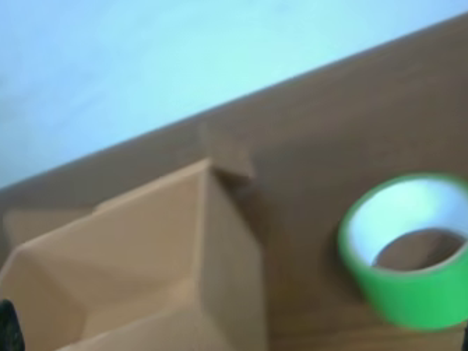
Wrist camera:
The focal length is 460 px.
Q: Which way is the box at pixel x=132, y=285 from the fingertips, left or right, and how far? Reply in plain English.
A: Best guess: 106 mm left.
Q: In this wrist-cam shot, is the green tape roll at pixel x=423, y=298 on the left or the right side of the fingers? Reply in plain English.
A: For the green tape roll, it's right.
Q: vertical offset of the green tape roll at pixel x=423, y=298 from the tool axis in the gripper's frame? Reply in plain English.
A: Shift 111 mm down.
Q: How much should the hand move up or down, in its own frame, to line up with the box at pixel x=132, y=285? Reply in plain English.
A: You'd move 210 mm down.
